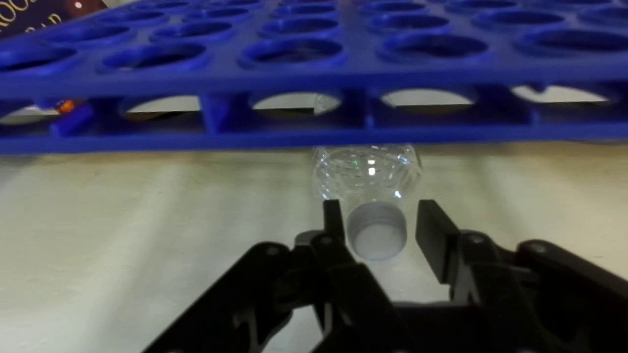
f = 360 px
### Roughly how far is the spot at pixel (37, 226) from the whitish cap seen at (378, 238) in the actual scene (inches)?
10.8 in

### Along the viewing direction, how far away is the whitish cap seen at (378, 238) (inches)?
6.8 in

### Quick check: how far is the spot at pixel (315, 239) from the spot at pixel (512, 260) (inches)?
2.6 in

### Looking at this photo, what's the depth of the spot at pixel (526, 191) (inches)?
13.1 in

### What's the distance from my viewpoint to the spot at pixel (56, 94) (inches)?
3.2 in

